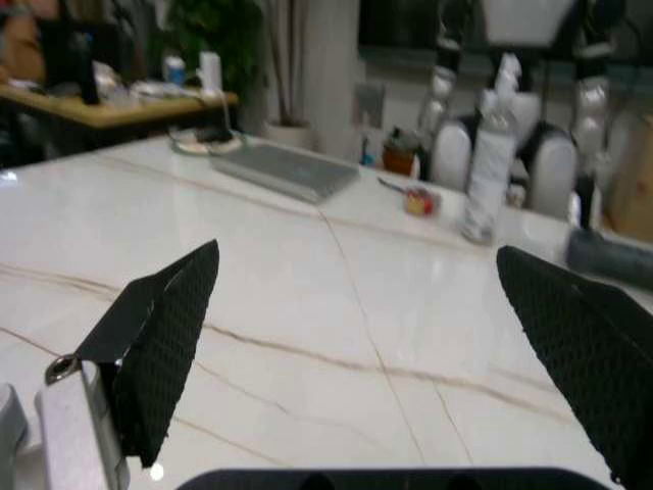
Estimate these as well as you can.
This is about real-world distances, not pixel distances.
1. What is the distance between the spot at [265, 36] and the spot at [362, 300], measured point to point?
It's about 286 centimetres.
2. Camera-to-spot at [307, 240] range?
I'd estimate 53 centimetres.
3. Which is closer to where the photo was taken from, the spot at [362, 300] or the spot at [302, 72]?
The spot at [362, 300].
4. Is the spot at [265, 36] in front of the spot at [258, 268], as seen from the camera? Answer yes or no.
No
5. Depth estimate for the spot at [181, 273], please.
10 centimetres from the camera.
6. Length of the straight line joining the spot at [302, 72] and the spot at [258, 268]?
Roughly 237 centimetres in a straight line.
7. Quick one: depth of the spot at [442, 342]?
It's 37 centimetres away.
